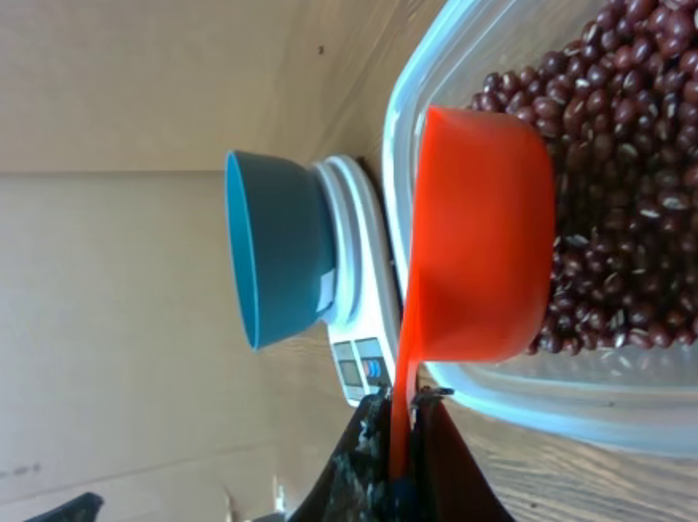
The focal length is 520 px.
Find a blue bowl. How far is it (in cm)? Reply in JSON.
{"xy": [279, 217], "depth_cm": 36.9}
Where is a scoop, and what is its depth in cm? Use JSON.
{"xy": [477, 293], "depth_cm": 9.6}
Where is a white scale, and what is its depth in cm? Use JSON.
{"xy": [364, 312], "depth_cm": 40.8}
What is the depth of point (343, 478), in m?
0.063
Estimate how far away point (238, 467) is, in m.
1.117
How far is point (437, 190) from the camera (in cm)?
9.7
